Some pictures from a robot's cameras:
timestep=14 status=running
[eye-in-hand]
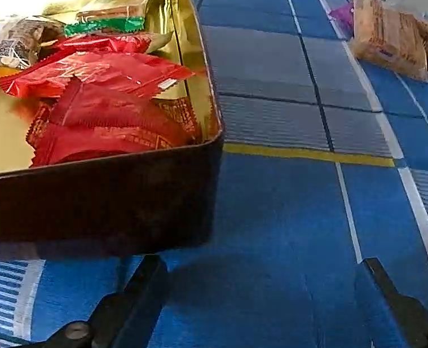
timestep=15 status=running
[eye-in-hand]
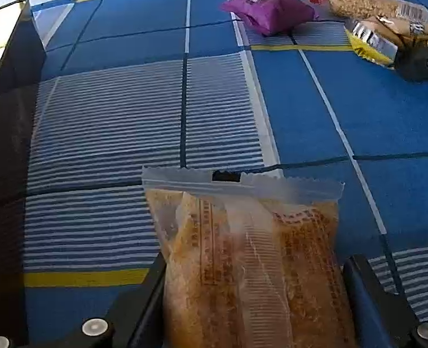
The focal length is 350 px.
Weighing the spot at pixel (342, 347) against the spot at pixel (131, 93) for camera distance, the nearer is the spot at pixel (342, 347).
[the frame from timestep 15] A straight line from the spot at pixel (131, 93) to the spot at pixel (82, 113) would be 1.3 inches long.
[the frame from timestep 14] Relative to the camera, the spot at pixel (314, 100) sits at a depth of 8.3 inches.
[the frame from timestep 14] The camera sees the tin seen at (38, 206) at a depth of 3.9 inches.
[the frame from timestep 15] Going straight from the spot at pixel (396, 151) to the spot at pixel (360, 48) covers 3.3 inches.
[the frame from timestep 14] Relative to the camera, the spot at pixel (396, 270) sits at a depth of 5.1 inches.
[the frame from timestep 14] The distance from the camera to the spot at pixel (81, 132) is 4.7 inches.
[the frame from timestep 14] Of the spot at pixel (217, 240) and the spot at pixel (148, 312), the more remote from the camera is the spot at pixel (217, 240).
